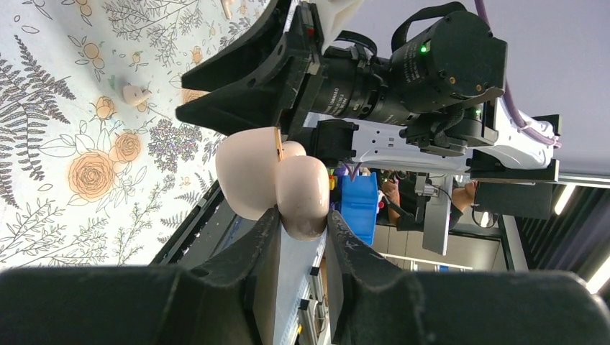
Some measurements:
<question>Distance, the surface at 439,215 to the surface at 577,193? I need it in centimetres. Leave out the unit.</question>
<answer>358</answer>
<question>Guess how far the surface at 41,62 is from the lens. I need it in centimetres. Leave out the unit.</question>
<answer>21</answer>
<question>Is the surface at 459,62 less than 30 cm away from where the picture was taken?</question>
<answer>yes</answer>
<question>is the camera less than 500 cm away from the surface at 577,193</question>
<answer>yes</answer>
